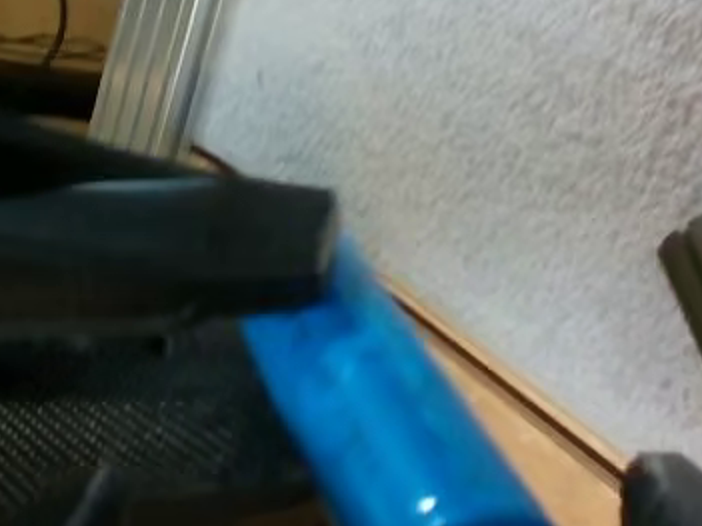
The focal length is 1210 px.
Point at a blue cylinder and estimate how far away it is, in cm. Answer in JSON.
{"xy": [427, 503], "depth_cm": 10.7}
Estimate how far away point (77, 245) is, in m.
0.14
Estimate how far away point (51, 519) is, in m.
0.10
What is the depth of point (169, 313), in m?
0.14
